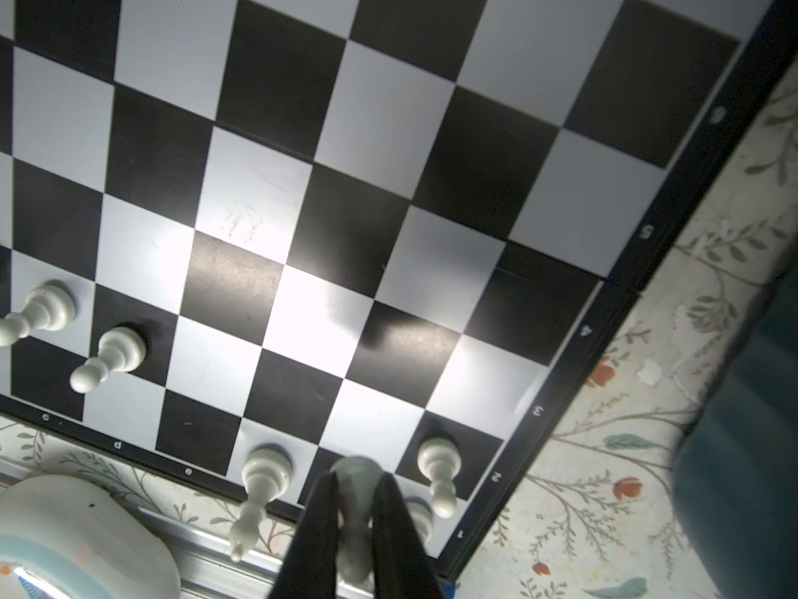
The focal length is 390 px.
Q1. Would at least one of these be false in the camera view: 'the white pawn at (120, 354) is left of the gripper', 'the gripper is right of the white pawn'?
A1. no

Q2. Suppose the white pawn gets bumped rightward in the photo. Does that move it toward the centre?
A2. yes

